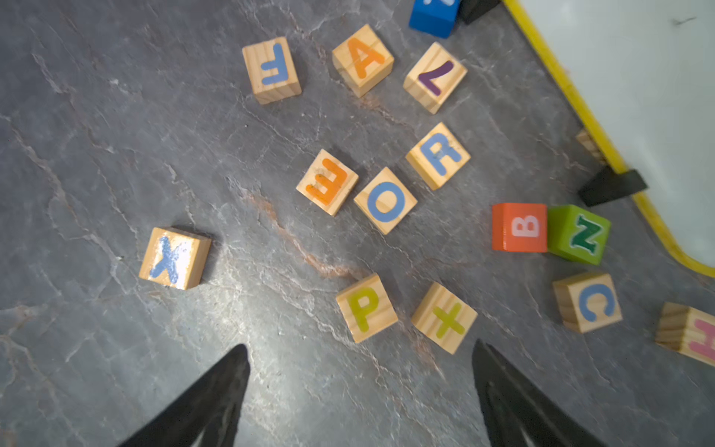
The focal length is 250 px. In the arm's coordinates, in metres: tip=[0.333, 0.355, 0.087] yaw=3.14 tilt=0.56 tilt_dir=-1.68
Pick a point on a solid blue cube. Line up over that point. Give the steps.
Solid blue cube: at (433, 17)
Going straight down, the gripper lands at: (353, 316)
Error right in the image ~ 0.052 m
Error up in the image ~ 0.183 m
Image right, in the arm's axes = (cos(yaw), sin(yaw)) = (cos(3.14), sin(3.14)) = (-1.000, 0.002)
Image up, in the arm's axes = (-sin(yaw), cos(yaw)) = (-0.002, -1.000)
Move = error right * image right + error up * image up = 0.052 * (-1.000, 0.002) + 0.183 * (-0.002, -1.000) = (-0.052, -0.183) m
New position = tip + move = (0.333, 0.355) + (-0.052, -0.183) = (0.281, 0.172) m
Distance to move = sqrt((-0.052)**2 + (-0.183)**2) = 0.190 m
Lined up before the move (within 0.02 m)? 0.190 >= 0.02, so no
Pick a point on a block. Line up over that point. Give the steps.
Block: at (177, 250)
Going straight down, the gripper lands at: (353, 316)
Error right in the image ~ -0.107 m
Error up in the image ~ 0.037 m
Image right, in the arm's axes = (cos(yaw), sin(yaw)) = (cos(3.14), sin(3.14)) = (-1.000, 0.002)
Image up, in the arm's axes = (-sin(yaw), cos(yaw)) = (-0.002, -1.000)
Move = error right * image right + error up * image up = -0.107 * (-1.000, 0.002) + 0.037 * (-0.002, -1.000) = (0.107, -0.037) m
New position = tip + move = (0.333, 0.355) + (0.107, -0.037) = (0.440, 0.318) m
Distance to move = sqrt(0.107**2 + (-0.037)**2) = 0.113 m
Lined up before the move (within 0.02 m)? 0.113 >= 0.02, so no
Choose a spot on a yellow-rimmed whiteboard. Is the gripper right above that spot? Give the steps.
Yellow-rimmed whiteboard: at (626, 54)
Going straight down, the gripper lands at: (353, 316)
Error right in the image ~ 0.152 m
Error up in the image ~ 0.141 m
Image right, in the arm's axes = (cos(yaw), sin(yaw)) = (cos(3.14), sin(3.14)) = (-1.000, 0.002)
Image up, in the arm's axes = (-sin(yaw), cos(yaw)) = (-0.002, -1.000)
Move = error right * image right + error up * image up = 0.152 * (-1.000, 0.002) + 0.141 * (-0.002, -1.000) = (-0.152, -0.141) m
New position = tip + move = (0.333, 0.355) + (-0.152, -0.141) = (0.181, 0.214) m
Distance to move = sqrt((-0.152)**2 + (-0.141)**2) = 0.207 m
Lined up (within 0.02 m)? 0.207 >= 0.02, so no
